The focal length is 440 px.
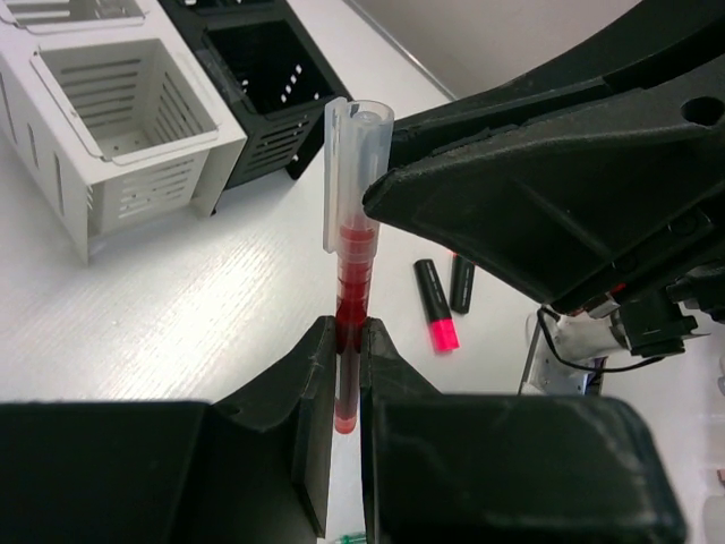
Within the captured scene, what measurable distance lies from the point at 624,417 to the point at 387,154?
0.261 feet

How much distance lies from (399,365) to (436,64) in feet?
2.35

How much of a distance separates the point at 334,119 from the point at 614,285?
0.10 metres

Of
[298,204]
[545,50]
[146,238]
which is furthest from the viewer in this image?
[545,50]

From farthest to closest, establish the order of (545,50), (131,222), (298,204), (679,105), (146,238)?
1. (545,50)
2. (298,204)
3. (146,238)
4. (131,222)
5. (679,105)

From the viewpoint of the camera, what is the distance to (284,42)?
14.42 inches

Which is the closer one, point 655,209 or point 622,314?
point 655,209

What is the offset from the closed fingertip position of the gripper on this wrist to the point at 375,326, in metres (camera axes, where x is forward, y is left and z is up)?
(-0.017, -0.009, 0.002)

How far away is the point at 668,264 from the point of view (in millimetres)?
132

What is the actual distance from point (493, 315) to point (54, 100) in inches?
18.41

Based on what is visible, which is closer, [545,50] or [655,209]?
[655,209]

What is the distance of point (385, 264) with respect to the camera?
48.8cm

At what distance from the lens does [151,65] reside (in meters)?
0.31

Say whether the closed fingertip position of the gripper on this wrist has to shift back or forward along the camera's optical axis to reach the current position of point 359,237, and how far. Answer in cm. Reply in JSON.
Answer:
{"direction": "back", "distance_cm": 3.3}

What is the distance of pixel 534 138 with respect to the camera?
0.10m

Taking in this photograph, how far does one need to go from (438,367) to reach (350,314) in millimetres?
360

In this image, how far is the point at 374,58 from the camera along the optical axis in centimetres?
60.0

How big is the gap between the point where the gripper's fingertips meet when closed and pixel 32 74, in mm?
241

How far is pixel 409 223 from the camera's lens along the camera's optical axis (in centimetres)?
10.7

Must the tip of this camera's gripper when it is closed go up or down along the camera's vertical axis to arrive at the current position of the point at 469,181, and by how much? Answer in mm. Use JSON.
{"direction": "up", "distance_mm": 38}

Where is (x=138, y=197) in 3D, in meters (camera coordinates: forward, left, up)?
(0.304, 0.157, 0.055)

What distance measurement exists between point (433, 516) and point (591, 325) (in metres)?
0.57

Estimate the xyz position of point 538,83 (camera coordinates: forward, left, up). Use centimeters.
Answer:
(10.9, -4.3, 4.8)

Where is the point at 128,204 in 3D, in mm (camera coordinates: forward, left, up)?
(304, 164, 50)

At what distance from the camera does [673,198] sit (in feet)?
0.38

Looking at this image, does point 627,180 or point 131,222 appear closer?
point 627,180

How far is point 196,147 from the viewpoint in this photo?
0.28 meters
